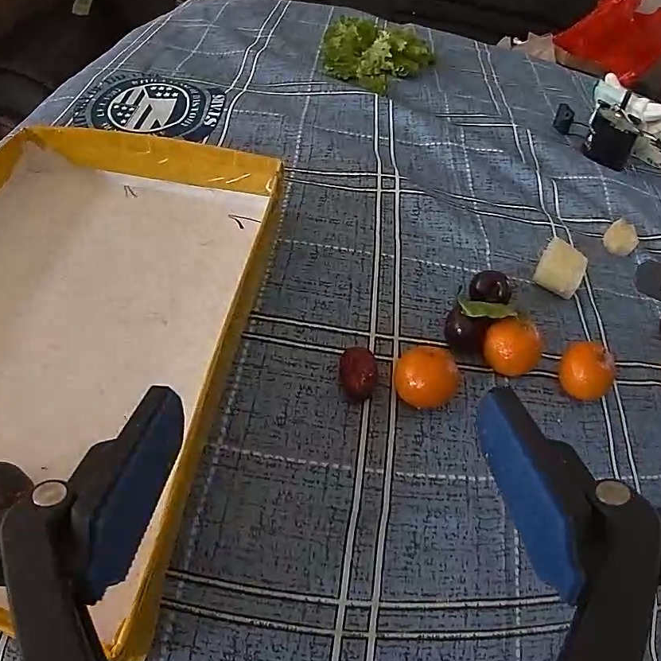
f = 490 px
The small orange at (424, 379) doesn't move. Which way, right or left, does the yellow-rimmed tray at (88, 267) need to travel in the image to reach it? Answer: right
Is the small orange at (424, 379) narrow enough relative to a 5 cm gripper opening? Write 1 for yes and 0 for no. Answer: 1
Assuming the small orange at (424, 379) stays put, should the yellow-rimmed tray at (88, 267) be carried down or up in the picture to reach it? Answer: down
